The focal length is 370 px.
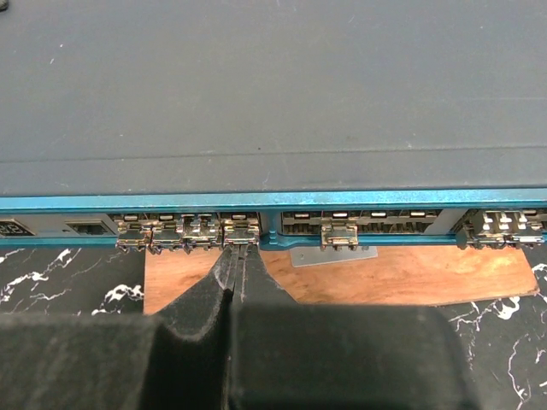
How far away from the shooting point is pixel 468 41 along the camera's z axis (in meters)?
0.155

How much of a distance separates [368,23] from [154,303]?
354 millimetres

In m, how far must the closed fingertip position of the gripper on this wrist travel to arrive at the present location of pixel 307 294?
0.280

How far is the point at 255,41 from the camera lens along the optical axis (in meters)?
0.162

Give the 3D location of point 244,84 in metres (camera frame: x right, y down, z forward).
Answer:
(-0.012, -0.048, 0.150)

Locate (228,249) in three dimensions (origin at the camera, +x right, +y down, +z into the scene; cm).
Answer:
(-1.6, 1.6, 13.4)

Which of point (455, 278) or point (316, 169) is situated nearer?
point (316, 169)

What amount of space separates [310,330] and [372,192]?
9.7 cm

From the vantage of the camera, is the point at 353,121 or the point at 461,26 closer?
the point at 353,121

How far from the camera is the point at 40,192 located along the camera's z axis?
12.8 centimetres

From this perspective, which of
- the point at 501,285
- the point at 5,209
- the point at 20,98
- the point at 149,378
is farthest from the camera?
the point at 501,285

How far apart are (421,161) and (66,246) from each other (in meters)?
0.152

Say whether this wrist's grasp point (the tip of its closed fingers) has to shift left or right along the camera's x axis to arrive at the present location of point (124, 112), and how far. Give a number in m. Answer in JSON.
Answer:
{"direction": "left", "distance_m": 0.045}

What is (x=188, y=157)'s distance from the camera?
13.3 centimetres

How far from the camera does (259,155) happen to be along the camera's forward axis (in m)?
0.132

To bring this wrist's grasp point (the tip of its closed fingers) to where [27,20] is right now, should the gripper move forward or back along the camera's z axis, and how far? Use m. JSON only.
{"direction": "forward", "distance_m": 0.030}

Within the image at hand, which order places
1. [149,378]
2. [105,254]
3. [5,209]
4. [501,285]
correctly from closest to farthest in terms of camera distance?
1. [149,378]
2. [5,209]
3. [501,285]
4. [105,254]

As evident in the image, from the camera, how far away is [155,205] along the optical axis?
0.409 ft

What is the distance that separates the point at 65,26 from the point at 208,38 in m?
0.073

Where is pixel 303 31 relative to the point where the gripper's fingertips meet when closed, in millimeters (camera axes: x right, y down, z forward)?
(27, -95, 15)

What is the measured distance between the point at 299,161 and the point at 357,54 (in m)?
0.059

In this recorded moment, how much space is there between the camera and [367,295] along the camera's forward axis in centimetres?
41.2

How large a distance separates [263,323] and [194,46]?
157 millimetres

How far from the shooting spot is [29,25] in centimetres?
17.6

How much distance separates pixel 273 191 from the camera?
0.125m

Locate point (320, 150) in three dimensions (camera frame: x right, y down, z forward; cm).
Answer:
(1.6, -1.9, 13.2)
